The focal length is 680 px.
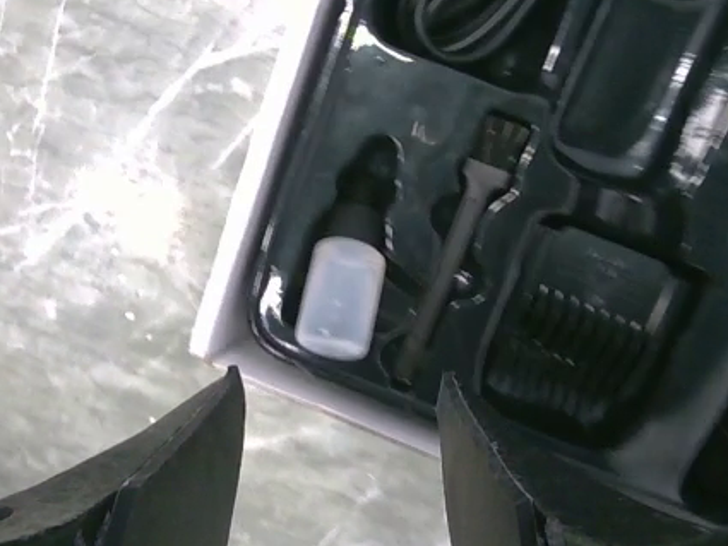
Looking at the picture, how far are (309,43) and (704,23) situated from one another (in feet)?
0.397

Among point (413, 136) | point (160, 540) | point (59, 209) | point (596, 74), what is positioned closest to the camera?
point (160, 540)

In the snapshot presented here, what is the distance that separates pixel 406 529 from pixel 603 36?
0.193 m

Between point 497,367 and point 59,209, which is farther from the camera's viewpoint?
point 59,209

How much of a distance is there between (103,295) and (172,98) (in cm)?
8.2

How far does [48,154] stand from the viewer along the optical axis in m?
0.261

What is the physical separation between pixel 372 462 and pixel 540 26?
0.167m

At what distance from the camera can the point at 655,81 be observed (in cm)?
21.0

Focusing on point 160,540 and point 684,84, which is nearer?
point 160,540

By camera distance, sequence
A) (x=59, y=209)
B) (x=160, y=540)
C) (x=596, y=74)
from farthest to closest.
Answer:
1. (x=59, y=209)
2. (x=596, y=74)
3. (x=160, y=540)

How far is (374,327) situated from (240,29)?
12.2 centimetres

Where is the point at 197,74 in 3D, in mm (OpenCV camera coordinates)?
(-60, -72, 249)

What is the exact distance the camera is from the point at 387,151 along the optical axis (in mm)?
192

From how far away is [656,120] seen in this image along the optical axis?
0.210m

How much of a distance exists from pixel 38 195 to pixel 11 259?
29mm

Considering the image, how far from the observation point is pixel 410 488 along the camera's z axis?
26.3 centimetres

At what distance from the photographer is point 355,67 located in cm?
18.8

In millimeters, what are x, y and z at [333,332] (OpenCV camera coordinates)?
(-9, 17, 190)

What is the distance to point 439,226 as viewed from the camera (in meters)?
0.194

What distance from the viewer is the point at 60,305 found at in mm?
270

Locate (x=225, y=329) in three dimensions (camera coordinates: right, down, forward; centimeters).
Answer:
(-4.1, 1.7, 20.0)

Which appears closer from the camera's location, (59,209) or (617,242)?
(617,242)

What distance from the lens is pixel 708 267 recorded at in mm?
188
